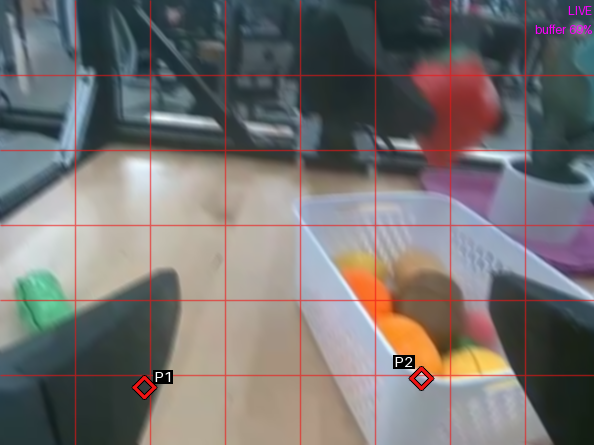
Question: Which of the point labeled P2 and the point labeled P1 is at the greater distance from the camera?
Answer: The point labeled P2

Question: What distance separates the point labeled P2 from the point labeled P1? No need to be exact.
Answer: About 154 mm

